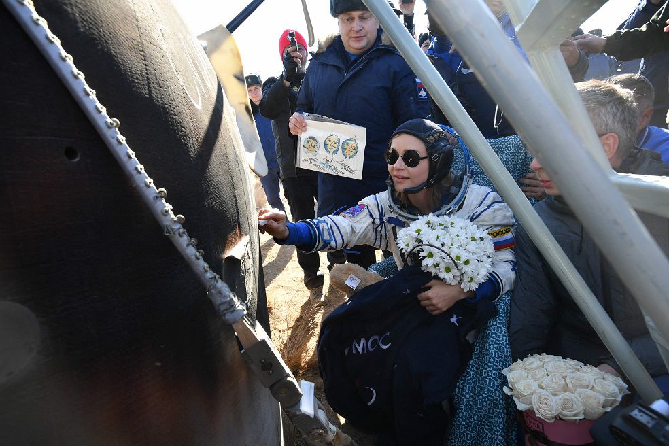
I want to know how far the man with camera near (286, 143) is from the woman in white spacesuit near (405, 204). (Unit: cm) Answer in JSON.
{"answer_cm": 131.1}
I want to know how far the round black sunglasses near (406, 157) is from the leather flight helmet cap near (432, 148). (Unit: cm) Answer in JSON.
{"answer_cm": 9.4}
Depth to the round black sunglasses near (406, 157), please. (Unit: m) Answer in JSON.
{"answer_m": 1.989}
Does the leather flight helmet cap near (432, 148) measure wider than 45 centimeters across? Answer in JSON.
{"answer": false}
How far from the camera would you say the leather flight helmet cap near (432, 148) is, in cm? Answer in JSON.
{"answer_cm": 198.9}
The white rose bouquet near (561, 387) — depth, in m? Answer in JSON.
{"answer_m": 1.559}
